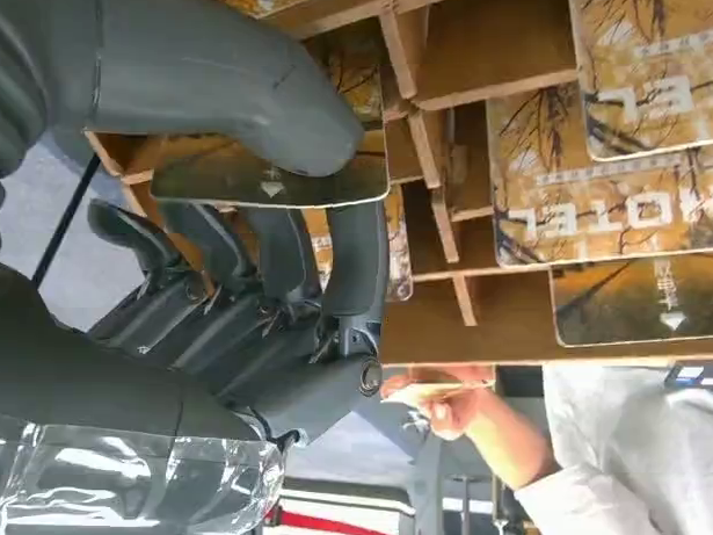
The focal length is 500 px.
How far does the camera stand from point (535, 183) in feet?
0.462

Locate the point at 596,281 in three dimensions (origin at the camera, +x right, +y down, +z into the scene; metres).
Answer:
(0.068, 0.004, 0.143)

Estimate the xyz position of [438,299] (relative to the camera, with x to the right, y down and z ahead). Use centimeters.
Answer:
(3.1, 1.2, 19.3)

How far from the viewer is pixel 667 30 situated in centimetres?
11.3

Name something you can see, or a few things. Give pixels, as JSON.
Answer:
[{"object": "card", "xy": [269, 179]}]

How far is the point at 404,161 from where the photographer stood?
0.154 m

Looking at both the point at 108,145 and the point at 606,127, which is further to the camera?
the point at 108,145

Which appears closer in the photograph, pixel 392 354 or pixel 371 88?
pixel 371 88

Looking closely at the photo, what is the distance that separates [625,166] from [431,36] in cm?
6.4

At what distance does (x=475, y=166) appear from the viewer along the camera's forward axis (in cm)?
15.8

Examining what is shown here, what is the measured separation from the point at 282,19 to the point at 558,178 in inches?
3.35

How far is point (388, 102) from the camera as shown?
0.137m

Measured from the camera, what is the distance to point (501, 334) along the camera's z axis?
177mm

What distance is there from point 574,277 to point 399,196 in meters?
0.061

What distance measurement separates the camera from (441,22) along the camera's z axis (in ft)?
0.481

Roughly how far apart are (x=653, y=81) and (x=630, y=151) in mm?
16

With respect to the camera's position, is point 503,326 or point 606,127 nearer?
point 606,127

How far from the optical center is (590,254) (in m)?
0.132
